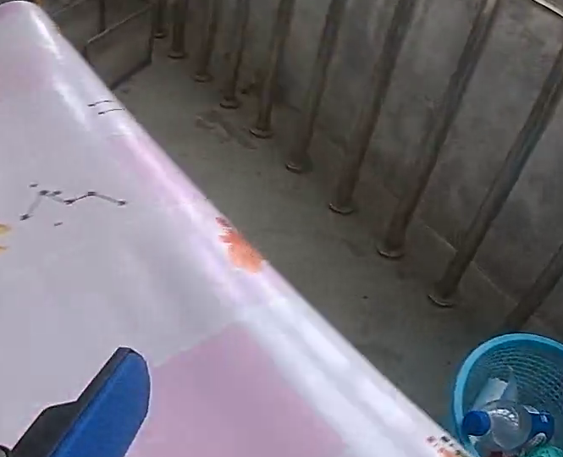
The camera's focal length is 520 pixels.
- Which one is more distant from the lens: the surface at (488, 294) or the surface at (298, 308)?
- I'd go with the surface at (488, 294).
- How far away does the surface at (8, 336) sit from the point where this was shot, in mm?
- Maybe 268 mm.
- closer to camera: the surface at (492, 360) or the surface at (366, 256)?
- Closer: the surface at (492, 360)
